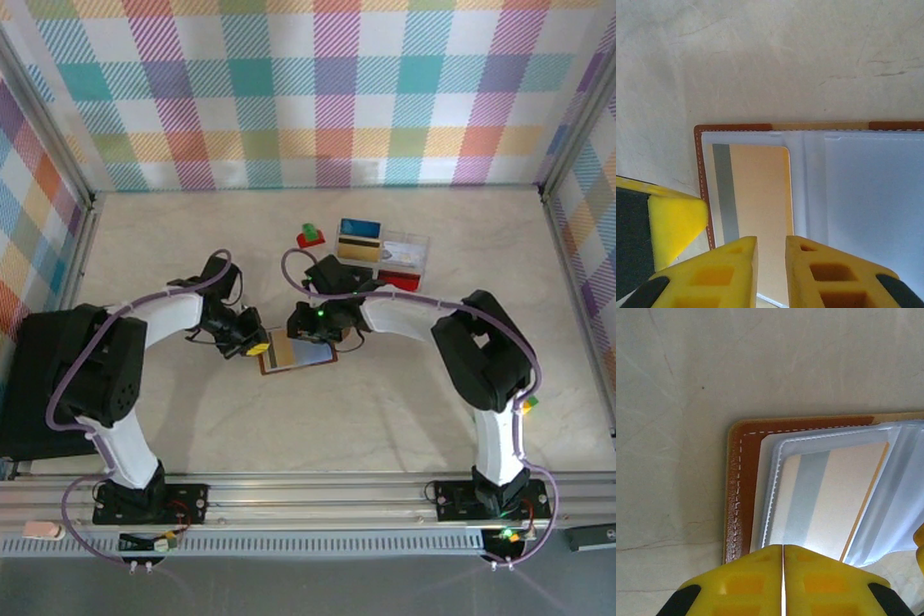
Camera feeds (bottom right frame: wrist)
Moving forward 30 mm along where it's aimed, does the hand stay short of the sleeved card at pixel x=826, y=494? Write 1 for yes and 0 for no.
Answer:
0
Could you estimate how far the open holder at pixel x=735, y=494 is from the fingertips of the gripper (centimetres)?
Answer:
Something like 3 cm.
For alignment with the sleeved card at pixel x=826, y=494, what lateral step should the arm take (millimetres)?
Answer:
Best guess: 18 mm to the right.
